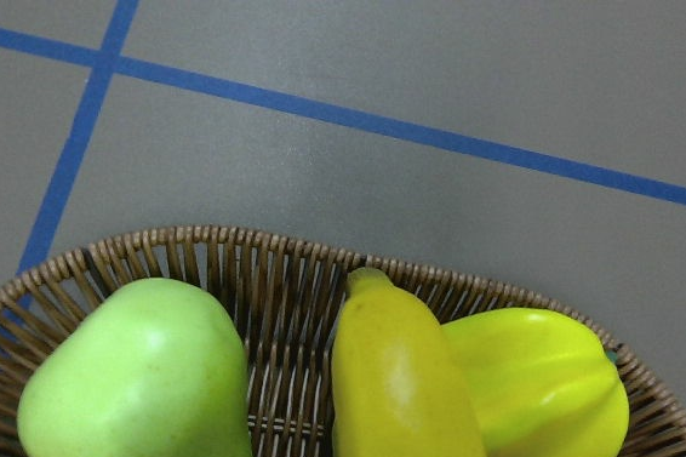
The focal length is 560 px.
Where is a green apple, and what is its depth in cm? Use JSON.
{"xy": [133, 412], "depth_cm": 15.9}
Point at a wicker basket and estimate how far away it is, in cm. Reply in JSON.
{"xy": [279, 284], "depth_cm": 22.0}
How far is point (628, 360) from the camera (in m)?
0.213
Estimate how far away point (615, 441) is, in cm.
17.9
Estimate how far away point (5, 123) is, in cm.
25.7
